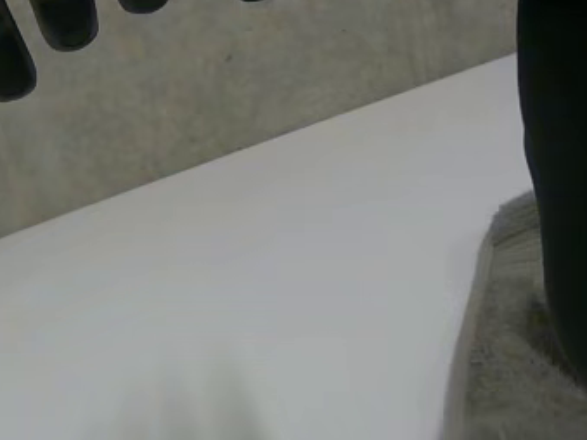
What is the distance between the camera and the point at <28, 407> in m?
about 0.444 m
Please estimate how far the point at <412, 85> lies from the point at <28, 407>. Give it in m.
about 0.551 m
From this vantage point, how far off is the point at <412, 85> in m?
about 0.799 m
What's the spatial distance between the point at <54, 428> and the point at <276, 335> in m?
about 0.151 m
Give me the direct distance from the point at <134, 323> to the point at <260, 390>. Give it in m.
about 0.149 m
